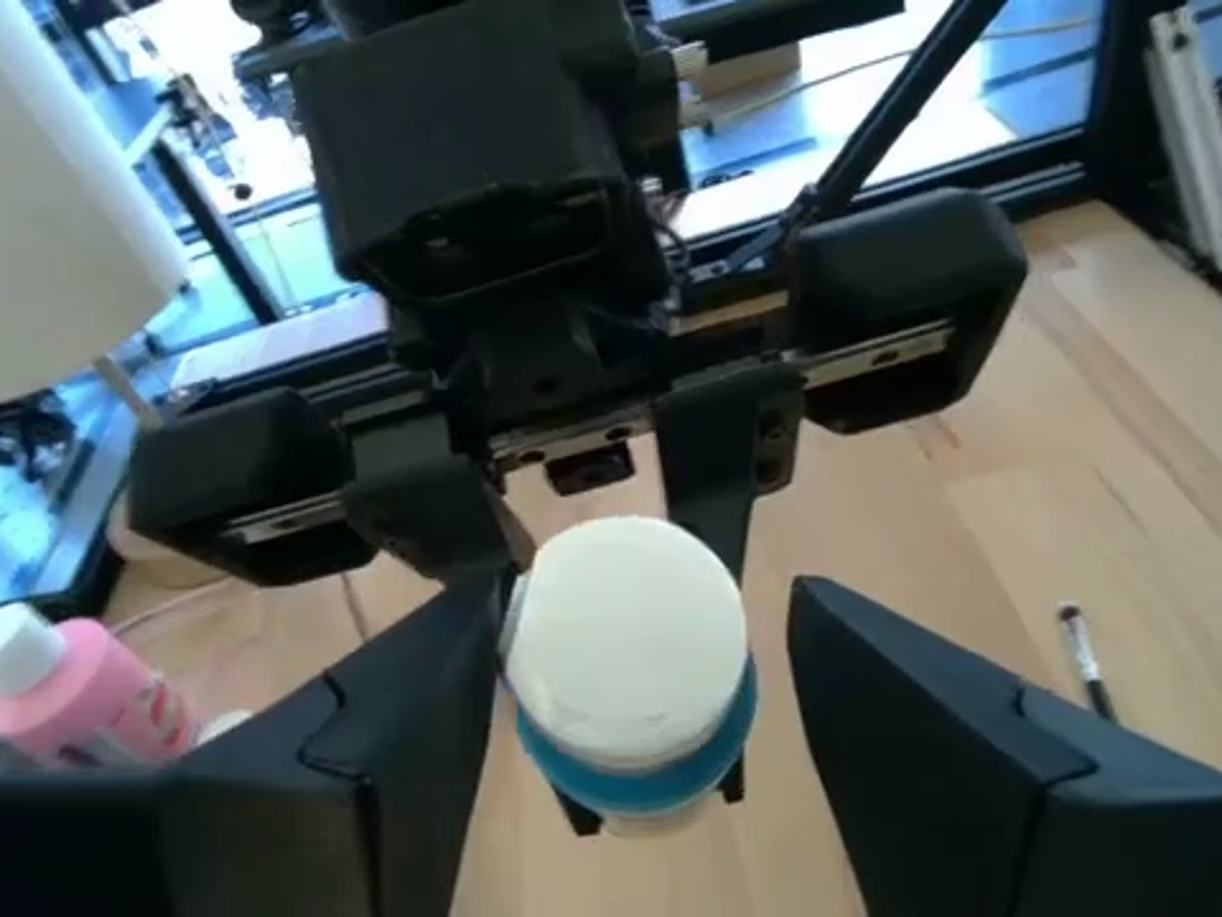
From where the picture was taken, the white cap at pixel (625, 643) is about 9 cm away.
